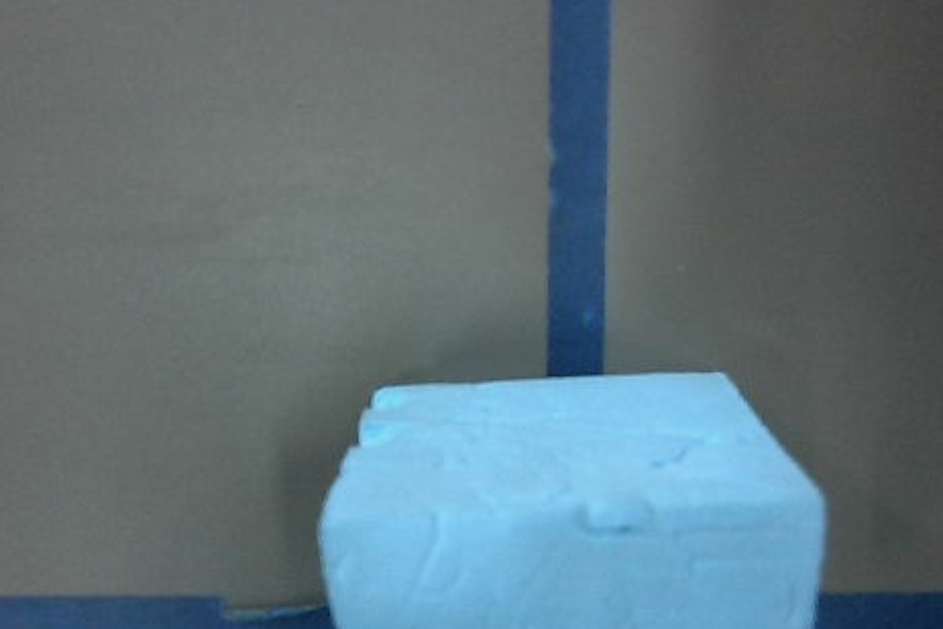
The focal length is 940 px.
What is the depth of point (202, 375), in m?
0.17
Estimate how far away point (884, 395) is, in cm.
16.9
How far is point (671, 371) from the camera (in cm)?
16.8
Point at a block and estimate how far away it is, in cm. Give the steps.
Position in the image: (575, 562)
Edges: (328, 594), (815, 594)
Apparent size = 815 - 328 = 487 px
True size ≈ 5.7 cm
Distance from the camera = focal length × true size / apparent size = 940 × 5.7 / 487 = 11.0 cm
